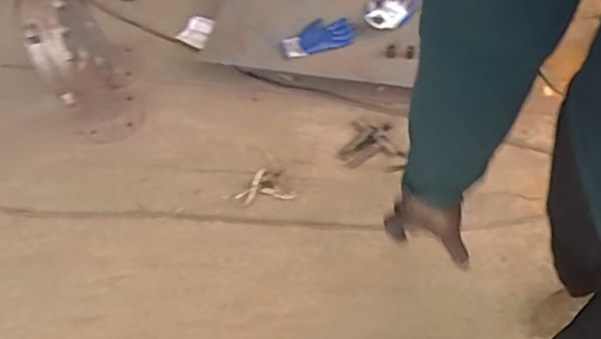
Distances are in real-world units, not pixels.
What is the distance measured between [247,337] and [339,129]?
2.059ft

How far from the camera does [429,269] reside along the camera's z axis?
136.1 cm

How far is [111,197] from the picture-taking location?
1629 mm

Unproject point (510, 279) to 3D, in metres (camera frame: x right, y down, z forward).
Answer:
(0.529, 0.278, 1.331)

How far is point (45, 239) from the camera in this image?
62.58 inches

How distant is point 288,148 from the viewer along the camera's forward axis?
5.306 feet

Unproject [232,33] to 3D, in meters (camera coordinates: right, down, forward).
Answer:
(-0.187, -0.404, 1.787)

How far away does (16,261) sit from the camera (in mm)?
1565

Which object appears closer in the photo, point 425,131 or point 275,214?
point 425,131

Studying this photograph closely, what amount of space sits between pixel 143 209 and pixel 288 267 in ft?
1.419

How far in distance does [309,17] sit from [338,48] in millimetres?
270

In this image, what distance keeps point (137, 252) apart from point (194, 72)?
603mm

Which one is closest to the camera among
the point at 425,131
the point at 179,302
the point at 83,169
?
the point at 425,131

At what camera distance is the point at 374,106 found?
1.650 meters

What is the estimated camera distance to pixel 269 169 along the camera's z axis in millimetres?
1580

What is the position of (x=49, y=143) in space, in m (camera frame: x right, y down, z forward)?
(-0.672, -0.067, 1.752)

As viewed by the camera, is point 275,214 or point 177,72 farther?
point 177,72

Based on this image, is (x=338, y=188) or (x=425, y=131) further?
(x=338, y=188)

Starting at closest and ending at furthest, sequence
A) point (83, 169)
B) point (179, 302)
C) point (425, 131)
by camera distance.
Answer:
1. point (425, 131)
2. point (179, 302)
3. point (83, 169)

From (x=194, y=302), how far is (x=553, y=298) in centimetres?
87.2

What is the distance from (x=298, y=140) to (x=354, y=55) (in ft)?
0.996

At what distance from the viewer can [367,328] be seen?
1321 millimetres

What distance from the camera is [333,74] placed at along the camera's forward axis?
166.7cm
